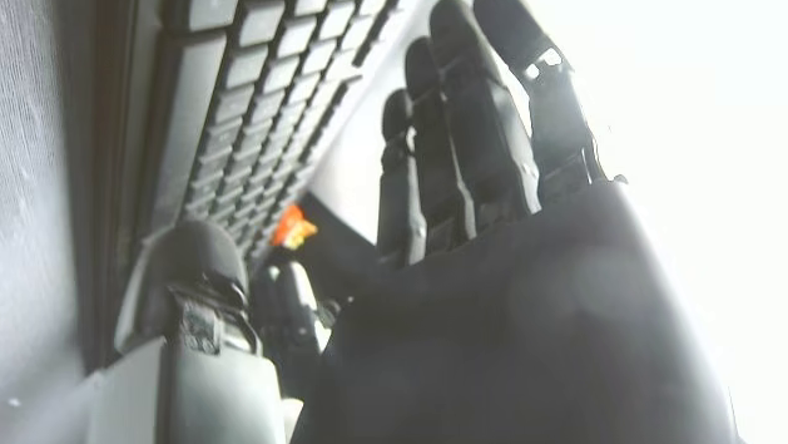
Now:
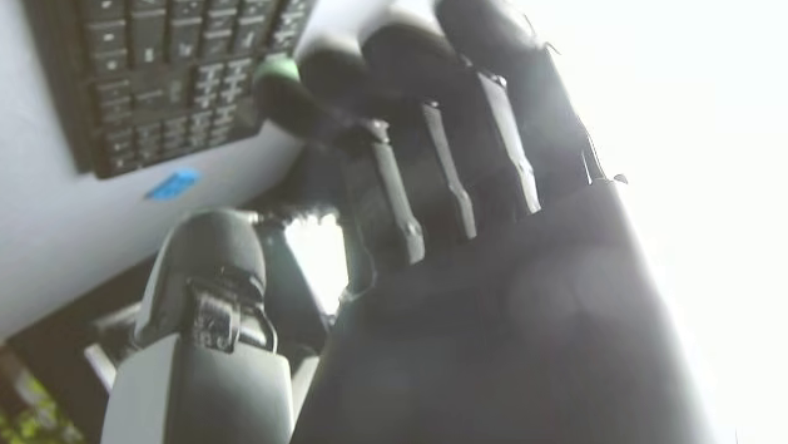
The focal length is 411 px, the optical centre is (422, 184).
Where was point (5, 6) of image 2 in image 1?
[67, 283]
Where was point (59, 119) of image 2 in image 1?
[83, 339]
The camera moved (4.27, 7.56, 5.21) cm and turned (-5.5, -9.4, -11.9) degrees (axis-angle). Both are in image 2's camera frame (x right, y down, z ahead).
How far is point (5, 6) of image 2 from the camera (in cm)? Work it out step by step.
Match in image 1: (67, 283)
Lens distortion: too large to triangulate
Depth by eye ≈ 18.2 cm
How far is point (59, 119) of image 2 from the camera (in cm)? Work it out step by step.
Match in image 1: (83, 339)
Lens distortion: small
With the camera's turn undone = (83, 339) rotated by (5.5, 9.4, 11.9) degrees = (172, 225)
Parallax in x = 172 − 59 = 113 px
Pixels from centre = 172 − 422 = -250 px
Depth = (focal length × move right − pixels from centre × move ahead) ÷ parallax = (411 × 4.27 − (-250) × 5.21) ÷ 113 = (1754.97 − (-1302.5)) ÷ 113 = 3057.47 ÷ 113 = 27.1 cm
